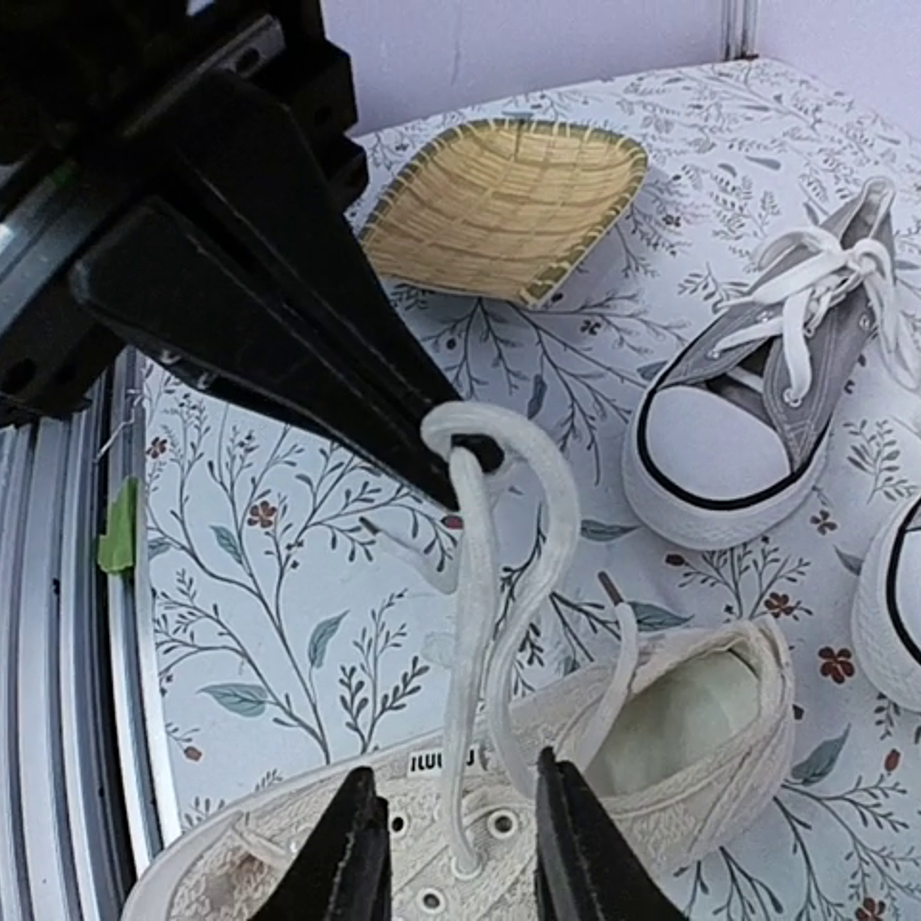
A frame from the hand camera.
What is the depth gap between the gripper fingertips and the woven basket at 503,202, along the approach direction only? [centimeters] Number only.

41.2

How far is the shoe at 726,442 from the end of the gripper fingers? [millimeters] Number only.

199

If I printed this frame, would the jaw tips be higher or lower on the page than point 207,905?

higher

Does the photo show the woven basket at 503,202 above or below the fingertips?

above

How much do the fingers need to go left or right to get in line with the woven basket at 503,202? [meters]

right 0.036

